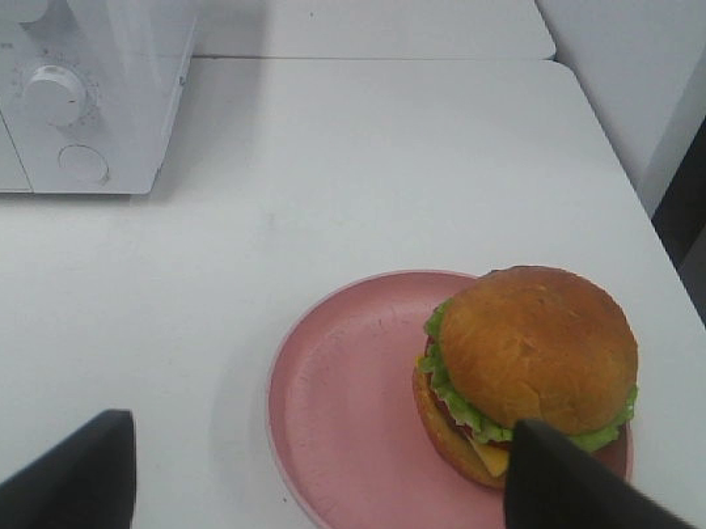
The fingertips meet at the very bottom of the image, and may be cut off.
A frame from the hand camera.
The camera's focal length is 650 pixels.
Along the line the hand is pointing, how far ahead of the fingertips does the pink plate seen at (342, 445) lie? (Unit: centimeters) 22.3
